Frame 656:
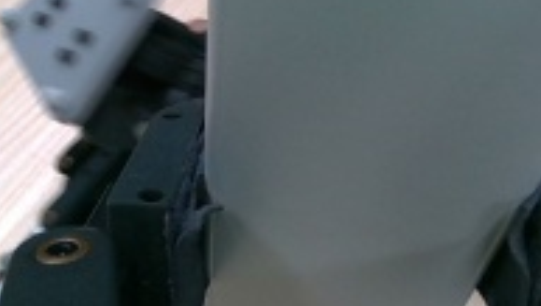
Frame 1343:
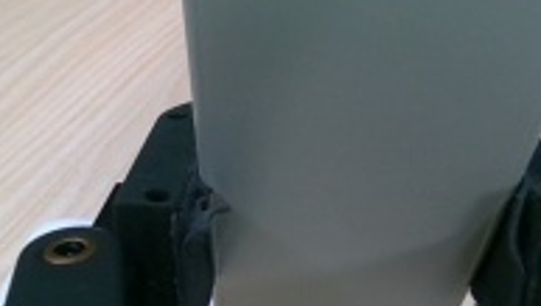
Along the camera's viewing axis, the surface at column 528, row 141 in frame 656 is 7.4 centimeters out.
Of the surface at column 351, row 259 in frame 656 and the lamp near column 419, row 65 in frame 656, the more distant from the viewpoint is the surface at column 351, row 259 in frame 656.
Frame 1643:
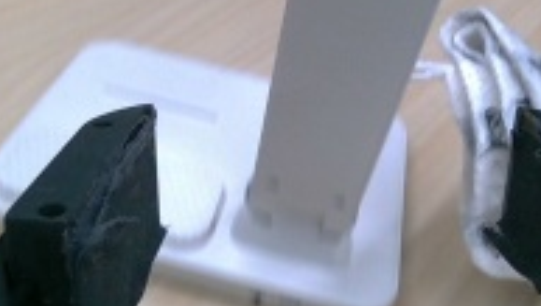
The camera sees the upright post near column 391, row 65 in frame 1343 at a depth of 7.0 centimeters.
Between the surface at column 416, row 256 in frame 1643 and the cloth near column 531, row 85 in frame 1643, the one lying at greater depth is the surface at column 416, row 256 in frame 1643.
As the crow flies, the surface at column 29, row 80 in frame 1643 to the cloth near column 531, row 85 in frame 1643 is 23.7 centimeters.
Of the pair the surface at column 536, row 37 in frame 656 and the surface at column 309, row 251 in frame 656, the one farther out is the surface at column 309, row 251 in frame 656.
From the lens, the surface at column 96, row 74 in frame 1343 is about 36.5 centimeters away.
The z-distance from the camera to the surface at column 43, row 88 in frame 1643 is 30.6 centimeters.
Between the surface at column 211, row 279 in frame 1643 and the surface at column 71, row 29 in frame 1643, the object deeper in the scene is the surface at column 71, row 29 in frame 1643.
